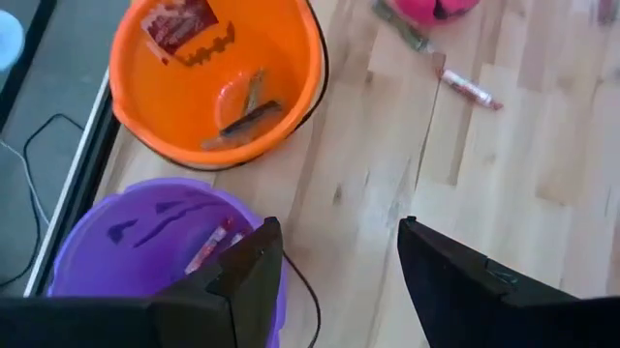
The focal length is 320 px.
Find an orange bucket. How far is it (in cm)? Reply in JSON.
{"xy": [145, 97], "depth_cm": 26.6}
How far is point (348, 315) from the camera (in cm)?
34.2
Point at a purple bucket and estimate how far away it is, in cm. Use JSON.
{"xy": [107, 241], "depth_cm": 26.0}
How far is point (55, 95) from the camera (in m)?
1.287
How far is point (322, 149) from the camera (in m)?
0.367
